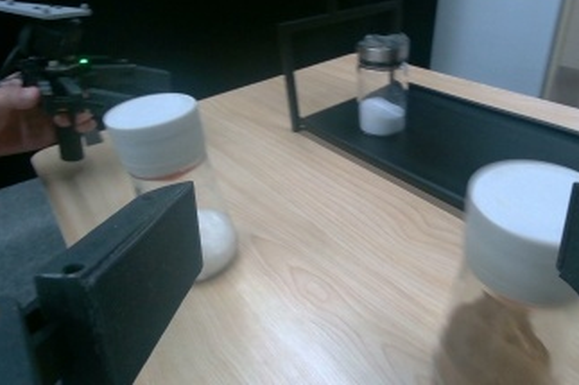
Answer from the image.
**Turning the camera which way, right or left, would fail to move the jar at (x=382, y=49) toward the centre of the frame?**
left

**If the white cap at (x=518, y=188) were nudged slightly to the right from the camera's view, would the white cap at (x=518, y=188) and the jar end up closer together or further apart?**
further apart

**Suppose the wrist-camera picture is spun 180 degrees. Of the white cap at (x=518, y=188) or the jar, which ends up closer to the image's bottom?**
the jar

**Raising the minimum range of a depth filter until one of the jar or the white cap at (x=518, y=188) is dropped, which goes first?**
the white cap

